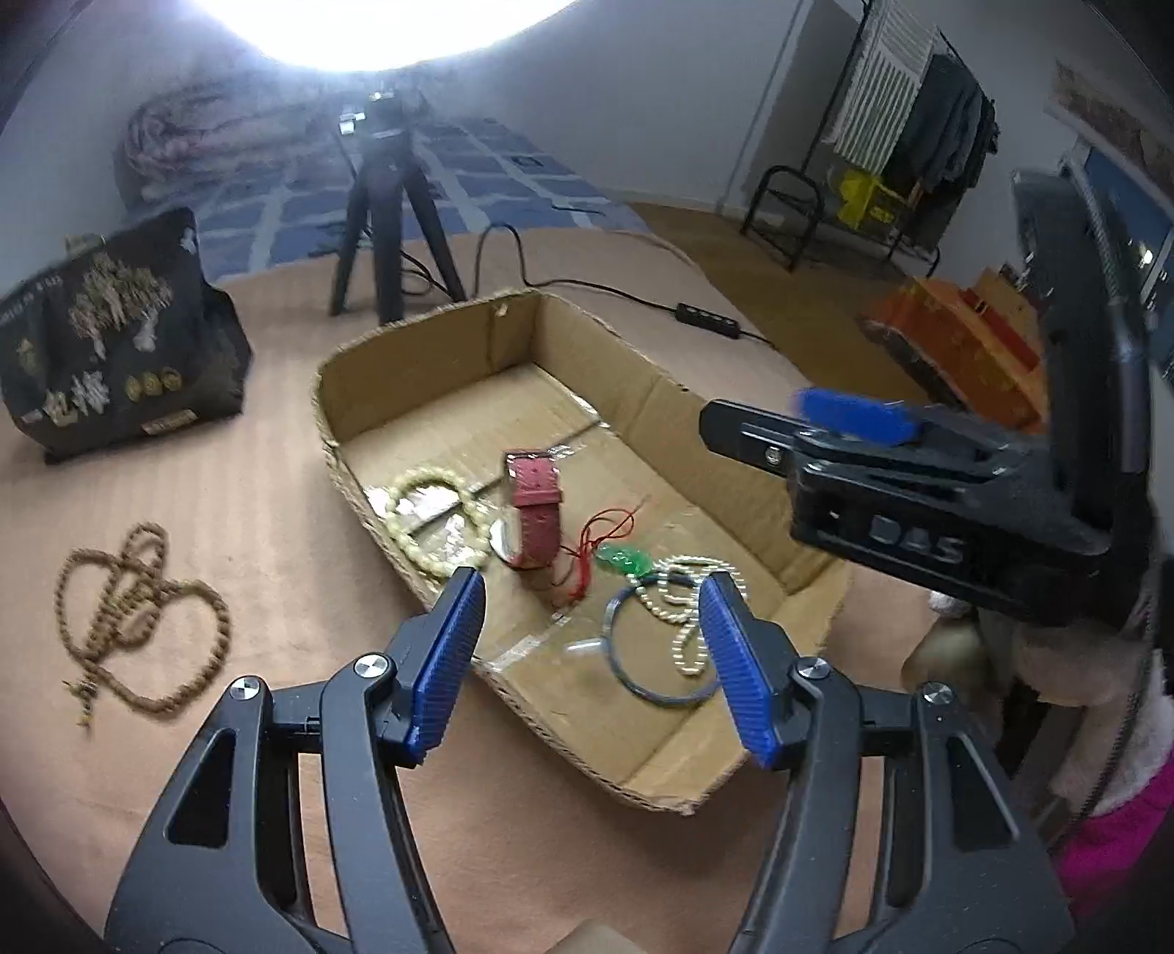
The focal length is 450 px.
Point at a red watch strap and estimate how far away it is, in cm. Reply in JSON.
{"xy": [532, 475], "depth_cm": 19.2}
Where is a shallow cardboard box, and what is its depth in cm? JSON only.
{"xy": [458, 385], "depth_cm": 29.3}
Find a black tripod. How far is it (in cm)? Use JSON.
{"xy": [389, 170], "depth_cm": 21.5}
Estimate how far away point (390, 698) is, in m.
0.071
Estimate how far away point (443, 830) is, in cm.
13.8
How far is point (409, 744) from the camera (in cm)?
6.2
